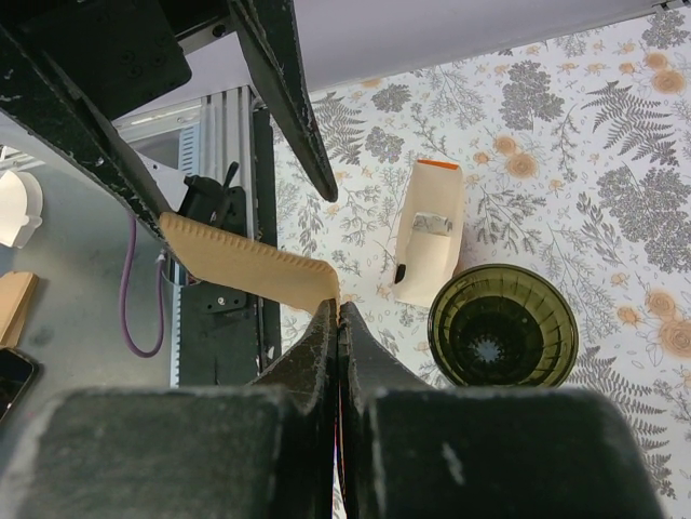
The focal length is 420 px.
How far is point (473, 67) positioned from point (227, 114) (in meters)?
0.418

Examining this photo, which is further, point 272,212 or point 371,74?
point 371,74

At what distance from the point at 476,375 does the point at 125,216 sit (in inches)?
23.85

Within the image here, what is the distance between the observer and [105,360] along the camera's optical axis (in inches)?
23.74

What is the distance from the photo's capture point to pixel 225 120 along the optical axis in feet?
2.401

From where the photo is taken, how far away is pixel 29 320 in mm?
657

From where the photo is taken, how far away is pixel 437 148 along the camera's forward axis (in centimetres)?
62.3

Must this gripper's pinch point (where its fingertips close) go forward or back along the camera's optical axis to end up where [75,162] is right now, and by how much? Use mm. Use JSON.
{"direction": "back", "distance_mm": 22}

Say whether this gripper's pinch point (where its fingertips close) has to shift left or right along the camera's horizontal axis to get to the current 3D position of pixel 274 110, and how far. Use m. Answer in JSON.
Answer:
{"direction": "left", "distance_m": 0.024}

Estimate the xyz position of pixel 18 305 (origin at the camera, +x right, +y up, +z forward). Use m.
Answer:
(-0.507, -0.069, 0.653)

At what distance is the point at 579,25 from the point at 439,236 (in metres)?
0.439

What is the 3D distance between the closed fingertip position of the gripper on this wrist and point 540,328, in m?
0.249

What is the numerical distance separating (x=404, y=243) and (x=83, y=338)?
0.492 m

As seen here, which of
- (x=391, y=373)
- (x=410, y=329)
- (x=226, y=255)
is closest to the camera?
(x=391, y=373)

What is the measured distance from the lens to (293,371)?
3.40 inches

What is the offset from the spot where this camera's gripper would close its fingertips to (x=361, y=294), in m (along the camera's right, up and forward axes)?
(0.025, -0.027, 0.414)

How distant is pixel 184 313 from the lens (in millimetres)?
604

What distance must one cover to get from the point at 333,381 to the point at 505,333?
12.92 inches

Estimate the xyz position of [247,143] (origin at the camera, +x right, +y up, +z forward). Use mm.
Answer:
(-159, 195, 702)

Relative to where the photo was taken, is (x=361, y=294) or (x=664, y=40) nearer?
(x=361, y=294)

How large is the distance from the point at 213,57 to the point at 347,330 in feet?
2.332

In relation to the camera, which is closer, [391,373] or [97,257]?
[391,373]

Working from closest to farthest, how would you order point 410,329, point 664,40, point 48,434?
point 48,434 → point 410,329 → point 664,40

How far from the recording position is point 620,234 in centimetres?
52.2

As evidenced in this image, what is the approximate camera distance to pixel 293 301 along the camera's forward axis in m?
0.171

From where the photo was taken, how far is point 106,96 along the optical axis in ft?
0.517

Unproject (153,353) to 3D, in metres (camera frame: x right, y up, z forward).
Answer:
(-0.254, -0.123, 0.564)
